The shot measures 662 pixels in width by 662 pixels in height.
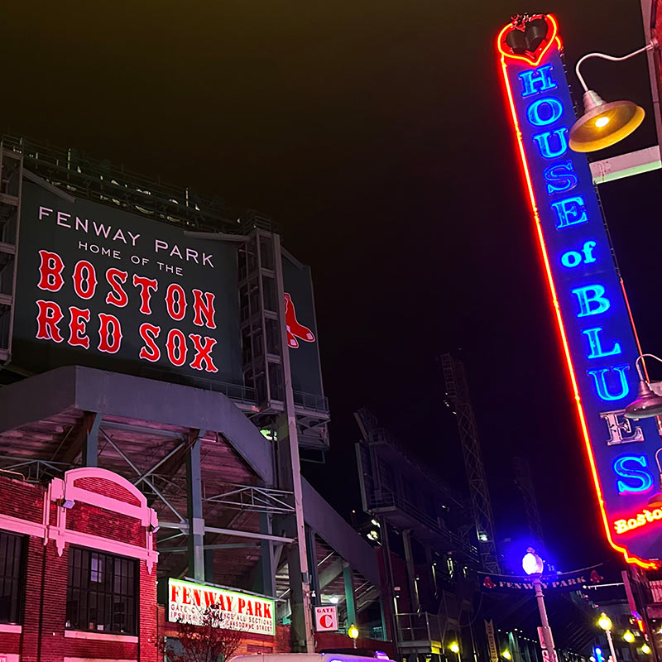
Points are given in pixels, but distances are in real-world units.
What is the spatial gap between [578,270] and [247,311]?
23372 mm

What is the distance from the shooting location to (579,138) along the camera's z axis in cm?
1024

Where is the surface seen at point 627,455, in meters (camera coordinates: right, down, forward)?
(7.60, 3.19, 19.80)

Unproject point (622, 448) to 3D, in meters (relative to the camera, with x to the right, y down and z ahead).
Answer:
(7.52, 3.04, 19.92)

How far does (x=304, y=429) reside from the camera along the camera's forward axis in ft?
143

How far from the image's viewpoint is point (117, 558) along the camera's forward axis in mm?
24266

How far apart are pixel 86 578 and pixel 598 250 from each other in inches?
702

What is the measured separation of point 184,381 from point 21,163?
1255 centimetres

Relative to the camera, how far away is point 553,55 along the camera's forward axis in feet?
88.3

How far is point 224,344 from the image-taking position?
40656 mm

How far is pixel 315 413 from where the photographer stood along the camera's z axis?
138 feet

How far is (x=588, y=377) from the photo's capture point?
68.5ft

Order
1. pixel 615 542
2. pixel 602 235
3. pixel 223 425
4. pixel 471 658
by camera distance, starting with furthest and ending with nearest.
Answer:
pixel 471 658 > pixel 223 425 > pixel 602 235 > pixel 615 542

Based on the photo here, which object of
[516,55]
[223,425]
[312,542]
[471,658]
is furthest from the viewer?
[471,658]

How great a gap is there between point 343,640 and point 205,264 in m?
21.1

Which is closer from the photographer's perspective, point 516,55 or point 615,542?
point 615,542

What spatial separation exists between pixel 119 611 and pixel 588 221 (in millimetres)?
18505

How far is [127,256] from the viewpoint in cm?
3897

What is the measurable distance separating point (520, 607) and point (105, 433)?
2196 inches

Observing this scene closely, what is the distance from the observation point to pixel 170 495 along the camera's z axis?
3659cm

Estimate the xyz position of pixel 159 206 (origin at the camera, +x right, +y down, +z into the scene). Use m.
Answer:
(-9.88, -7.16, 44.44)

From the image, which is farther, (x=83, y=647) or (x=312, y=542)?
(x=312, y=542)

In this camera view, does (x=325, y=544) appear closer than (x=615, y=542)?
No
